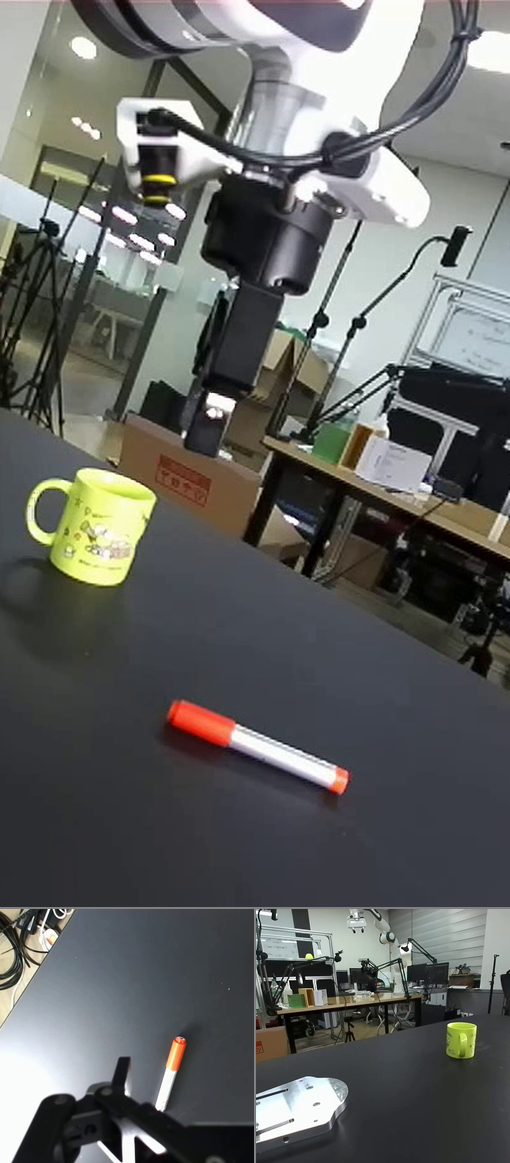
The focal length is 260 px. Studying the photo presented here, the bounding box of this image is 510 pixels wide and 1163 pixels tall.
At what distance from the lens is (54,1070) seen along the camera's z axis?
0.412m

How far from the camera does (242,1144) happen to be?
8.3 cm

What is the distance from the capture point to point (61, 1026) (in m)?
0.384

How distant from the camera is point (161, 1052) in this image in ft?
1.253

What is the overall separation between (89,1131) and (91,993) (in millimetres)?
267

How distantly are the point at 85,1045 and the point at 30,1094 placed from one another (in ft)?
0.422

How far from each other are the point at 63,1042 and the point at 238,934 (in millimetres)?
281

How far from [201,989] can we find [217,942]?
62 mm

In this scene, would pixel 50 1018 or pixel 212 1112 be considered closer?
pixel 50 1018

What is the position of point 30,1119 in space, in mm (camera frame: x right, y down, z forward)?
(-160, 140, 451)

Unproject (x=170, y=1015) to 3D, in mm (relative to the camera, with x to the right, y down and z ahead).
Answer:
(62, -29, 361)

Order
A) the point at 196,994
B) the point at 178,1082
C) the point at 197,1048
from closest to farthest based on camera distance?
the point at 196,994
the point at 197,1048
the point at 178,1082

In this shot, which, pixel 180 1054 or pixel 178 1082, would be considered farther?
pixel 178 1082

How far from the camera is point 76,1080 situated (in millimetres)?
414

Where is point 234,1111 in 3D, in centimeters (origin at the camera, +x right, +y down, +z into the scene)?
(17.5, 12.3, 40.5)

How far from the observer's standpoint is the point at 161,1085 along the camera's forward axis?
1.284ft

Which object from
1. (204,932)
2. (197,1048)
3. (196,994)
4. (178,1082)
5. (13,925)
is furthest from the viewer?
(13,925)

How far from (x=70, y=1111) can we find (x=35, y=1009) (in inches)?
11.89

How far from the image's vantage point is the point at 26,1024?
0.389 m

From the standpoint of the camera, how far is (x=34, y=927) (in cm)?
110.8

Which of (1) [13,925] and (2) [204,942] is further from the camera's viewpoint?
(1) [13,925]

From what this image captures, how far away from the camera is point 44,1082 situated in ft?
1.382

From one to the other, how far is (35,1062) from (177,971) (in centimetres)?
25.0
